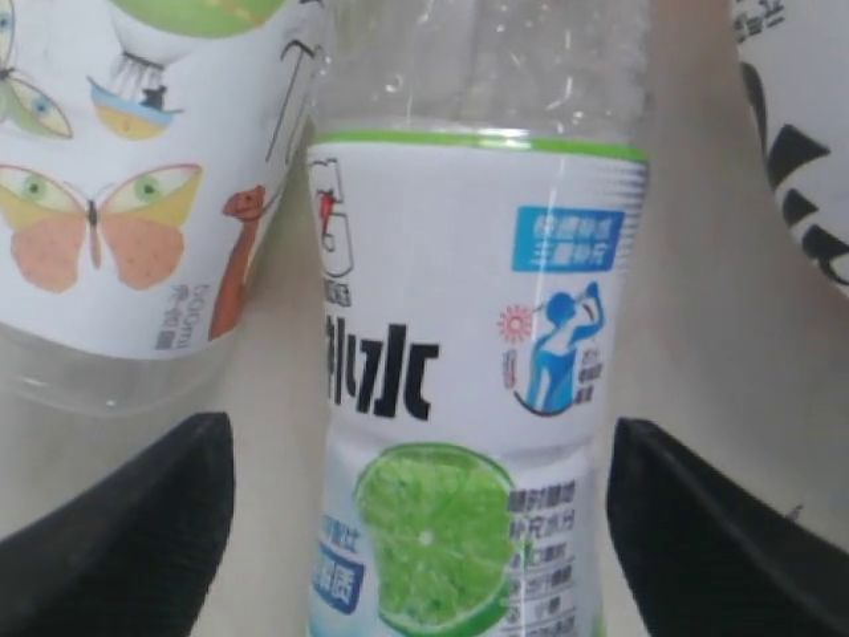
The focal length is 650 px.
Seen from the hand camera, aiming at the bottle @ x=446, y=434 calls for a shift up.
